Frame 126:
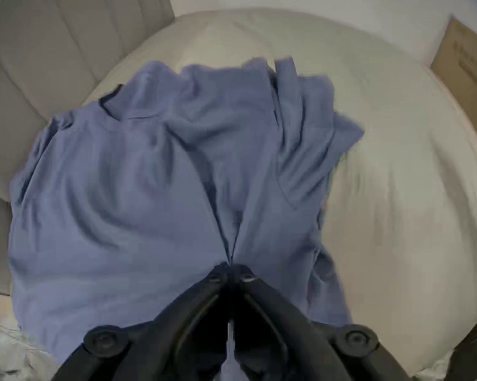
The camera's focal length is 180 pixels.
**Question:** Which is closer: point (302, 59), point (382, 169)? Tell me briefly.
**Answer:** Going with point (382, 169).

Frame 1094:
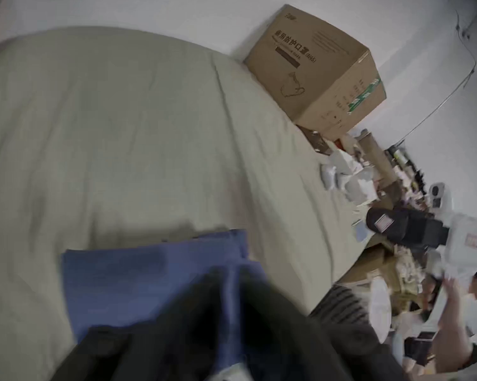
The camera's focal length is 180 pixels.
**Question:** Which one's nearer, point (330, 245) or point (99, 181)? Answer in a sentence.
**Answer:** I'd say point (99, 181).

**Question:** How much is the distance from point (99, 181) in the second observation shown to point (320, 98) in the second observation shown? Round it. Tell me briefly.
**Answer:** Approximately 81 centimetres.

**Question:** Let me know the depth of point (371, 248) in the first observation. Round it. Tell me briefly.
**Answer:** Looks like 12 centimetres.

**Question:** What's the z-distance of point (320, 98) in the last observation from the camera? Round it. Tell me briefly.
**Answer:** Depth: 66 centimetres.

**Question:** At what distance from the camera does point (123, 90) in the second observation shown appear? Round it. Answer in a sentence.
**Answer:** It's 30 centimetres away.

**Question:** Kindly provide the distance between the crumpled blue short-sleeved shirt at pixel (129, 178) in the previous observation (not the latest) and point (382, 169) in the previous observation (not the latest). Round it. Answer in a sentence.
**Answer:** It comes to 26 centimetres.

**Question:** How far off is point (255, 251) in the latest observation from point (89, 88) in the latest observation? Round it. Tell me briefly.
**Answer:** About 46 centimetres apart.

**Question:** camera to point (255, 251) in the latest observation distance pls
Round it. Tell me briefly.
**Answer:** Close to 28 centimetres.

